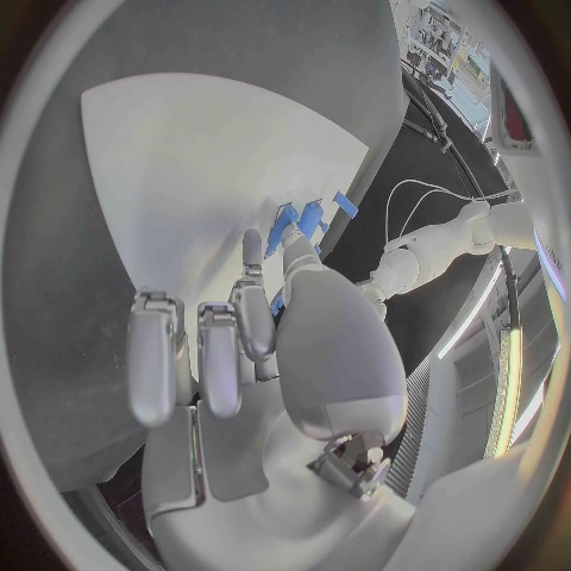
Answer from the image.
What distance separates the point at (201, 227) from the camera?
9.1 centimetres
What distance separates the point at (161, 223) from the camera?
6.7 centimetres
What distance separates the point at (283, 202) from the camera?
14.8 centimetres
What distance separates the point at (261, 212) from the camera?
13.1 centimetres
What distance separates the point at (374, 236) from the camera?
68.1 centimetres
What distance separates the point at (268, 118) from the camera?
7.7 centimetres
